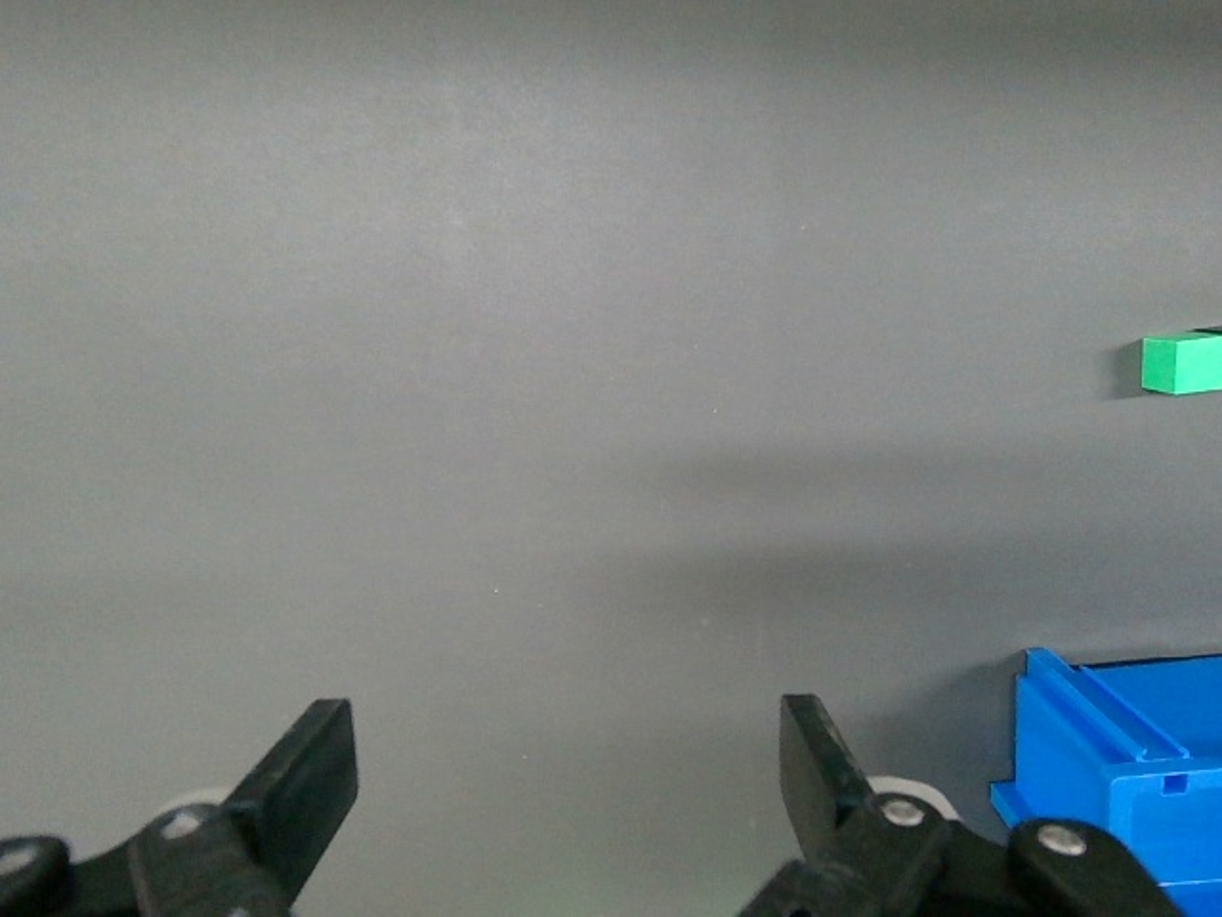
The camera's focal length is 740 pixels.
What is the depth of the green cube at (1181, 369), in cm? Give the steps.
Real size ≈ 3.9 cm
Edge pixels: (1181, 335), (1181, 394)
Apparent size = 394 - 335 = 59 px
Depth = focal length · real size / apparent size = 740 · 3.9 / 59 = 48.9 cm
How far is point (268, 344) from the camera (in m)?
0.519
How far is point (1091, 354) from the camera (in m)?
0.512
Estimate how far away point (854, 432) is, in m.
0.527
